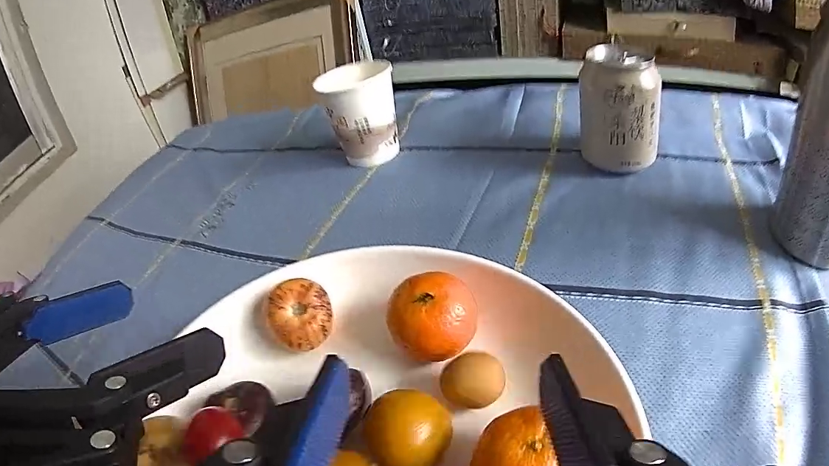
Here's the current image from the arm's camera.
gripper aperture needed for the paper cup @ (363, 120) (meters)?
about 0.059 meters

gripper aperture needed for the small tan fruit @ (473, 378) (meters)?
about 0.030 meters

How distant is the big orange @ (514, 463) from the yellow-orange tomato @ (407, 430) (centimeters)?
about 4.5 centimeters

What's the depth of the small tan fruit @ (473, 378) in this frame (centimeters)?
about 19.3 centimeters

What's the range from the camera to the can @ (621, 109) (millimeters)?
about 302 millimeters

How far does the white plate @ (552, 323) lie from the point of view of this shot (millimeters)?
about 208 millimeters

